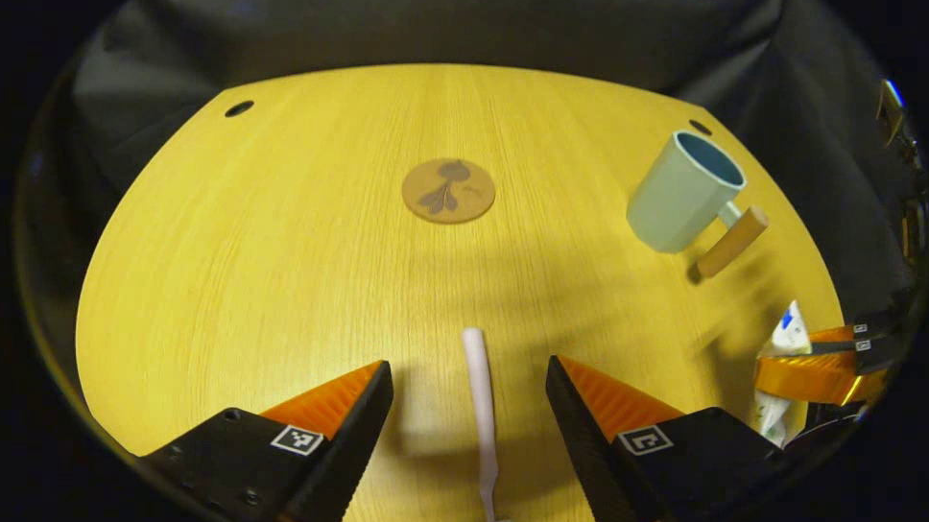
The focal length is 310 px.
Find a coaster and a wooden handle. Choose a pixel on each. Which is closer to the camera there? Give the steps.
Coaster: pixel (448, 183), depth ≈ 26.1 cm
Wooden handle: pixel (713, 258), depth ≈ 18.3 cm
Compare the depths: 18.3 < 26.1
Closer: wooden handle
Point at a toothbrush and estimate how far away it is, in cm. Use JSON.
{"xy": [474, 349], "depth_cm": 16.5}
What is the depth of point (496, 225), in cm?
23.8
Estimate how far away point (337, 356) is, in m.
0.161
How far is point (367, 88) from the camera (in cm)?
39.5
